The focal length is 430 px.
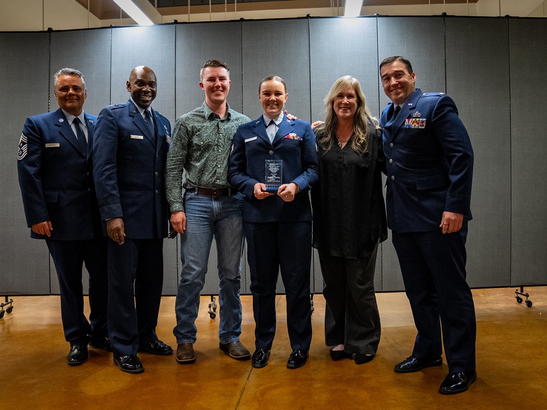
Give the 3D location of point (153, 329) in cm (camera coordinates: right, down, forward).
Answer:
(-83, 86, 296)

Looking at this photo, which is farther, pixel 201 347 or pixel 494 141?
pixel 494 141

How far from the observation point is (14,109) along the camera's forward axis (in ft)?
14.2

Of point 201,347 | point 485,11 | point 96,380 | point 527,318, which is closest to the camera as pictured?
point 96,380

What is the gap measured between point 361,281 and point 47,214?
202 centimetres

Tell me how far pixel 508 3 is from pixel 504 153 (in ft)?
5.54

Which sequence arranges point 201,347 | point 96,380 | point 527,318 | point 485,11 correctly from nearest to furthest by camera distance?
point 96,380, point 201,347, point 527,318, point 485,11

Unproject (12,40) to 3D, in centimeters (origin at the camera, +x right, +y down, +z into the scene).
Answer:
(-264, -167, 432)

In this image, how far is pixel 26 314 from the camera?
4050mm

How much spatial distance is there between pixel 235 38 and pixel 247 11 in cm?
99

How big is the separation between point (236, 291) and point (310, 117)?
2153 mm

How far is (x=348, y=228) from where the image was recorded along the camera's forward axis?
259 cm

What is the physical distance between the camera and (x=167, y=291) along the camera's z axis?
4396 millimetres

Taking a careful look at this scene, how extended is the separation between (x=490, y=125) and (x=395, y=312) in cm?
206

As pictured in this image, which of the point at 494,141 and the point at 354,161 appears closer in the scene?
the point at 354,161

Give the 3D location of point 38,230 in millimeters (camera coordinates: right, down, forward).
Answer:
(-1500, 165, 2727)

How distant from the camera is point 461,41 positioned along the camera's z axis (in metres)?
4.27

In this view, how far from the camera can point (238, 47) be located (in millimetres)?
4318

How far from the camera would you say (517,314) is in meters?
3.84

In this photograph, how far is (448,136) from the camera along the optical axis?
231cm

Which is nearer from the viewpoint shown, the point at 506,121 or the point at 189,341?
the point at 189,341

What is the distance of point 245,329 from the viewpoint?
3469mm

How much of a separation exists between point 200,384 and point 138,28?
11.7ft
